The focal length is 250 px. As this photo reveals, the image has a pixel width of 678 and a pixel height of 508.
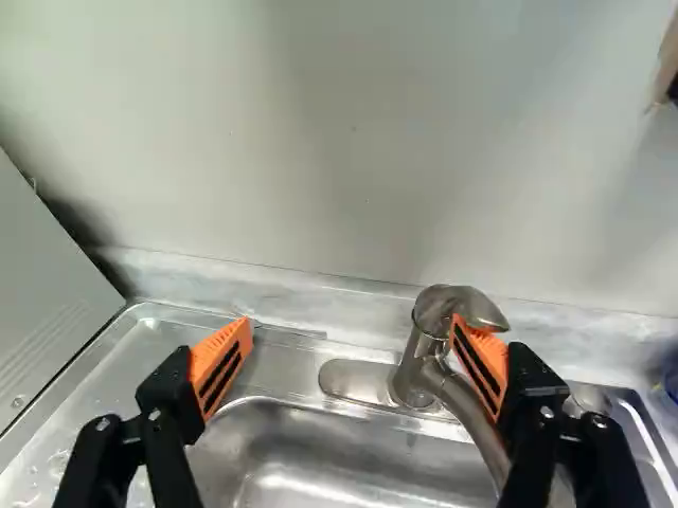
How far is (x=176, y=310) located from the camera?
426 millimetres

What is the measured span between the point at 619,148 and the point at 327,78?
26.2cm

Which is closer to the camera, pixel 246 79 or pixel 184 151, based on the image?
pixel 246 79

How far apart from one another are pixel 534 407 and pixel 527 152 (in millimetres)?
222

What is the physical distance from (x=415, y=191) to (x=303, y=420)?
33.6 cm

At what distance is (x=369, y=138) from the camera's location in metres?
0.247

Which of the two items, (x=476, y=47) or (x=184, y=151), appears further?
(x=184, y=151)

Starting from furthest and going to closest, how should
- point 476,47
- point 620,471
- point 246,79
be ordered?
point 246,79 → point 476,47 → point 620,471

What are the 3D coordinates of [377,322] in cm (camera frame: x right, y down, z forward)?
(4.5, 9.0, 39.2)

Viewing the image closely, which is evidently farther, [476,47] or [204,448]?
[204,448]

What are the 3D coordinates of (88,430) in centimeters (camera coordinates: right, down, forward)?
(-10.2, 6.5, 9.5)

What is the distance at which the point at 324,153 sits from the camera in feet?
0.869

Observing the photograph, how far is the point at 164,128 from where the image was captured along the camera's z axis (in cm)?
27.5

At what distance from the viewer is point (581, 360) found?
35.7cm

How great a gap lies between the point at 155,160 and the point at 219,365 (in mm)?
297

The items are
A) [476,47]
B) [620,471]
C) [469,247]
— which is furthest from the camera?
[469,247]

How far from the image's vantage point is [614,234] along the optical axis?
0.863 ft

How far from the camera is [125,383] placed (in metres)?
0.356

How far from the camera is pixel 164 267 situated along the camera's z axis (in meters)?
0.410

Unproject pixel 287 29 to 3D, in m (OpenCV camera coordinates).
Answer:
(-0.050, -0.192, 0.202)

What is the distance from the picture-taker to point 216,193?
0.321 meters

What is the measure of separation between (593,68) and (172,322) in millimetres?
601

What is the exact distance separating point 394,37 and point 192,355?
0.261 meters
